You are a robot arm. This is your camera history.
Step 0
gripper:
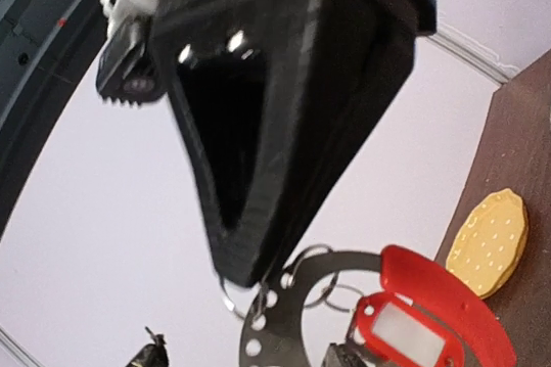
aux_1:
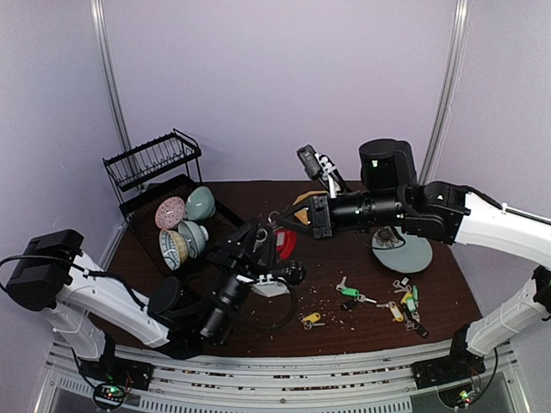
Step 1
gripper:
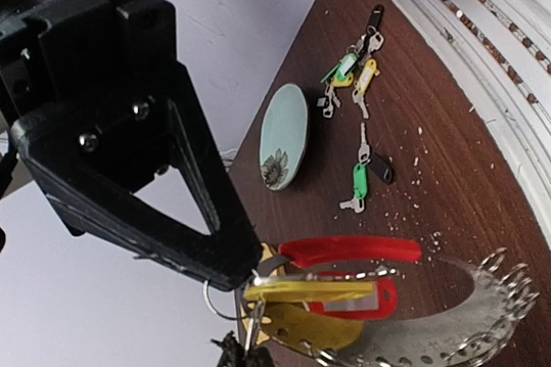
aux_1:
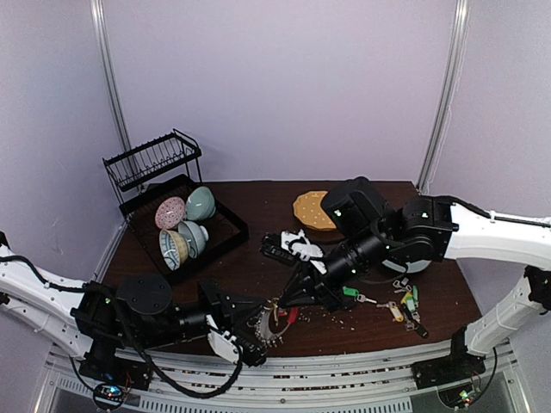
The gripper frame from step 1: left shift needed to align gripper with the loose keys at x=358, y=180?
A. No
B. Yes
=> A. No
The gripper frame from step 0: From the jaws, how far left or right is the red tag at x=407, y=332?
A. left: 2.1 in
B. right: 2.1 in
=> B. right: 2.1 in
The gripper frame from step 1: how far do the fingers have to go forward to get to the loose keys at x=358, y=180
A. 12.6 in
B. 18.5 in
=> A. 12.6 in
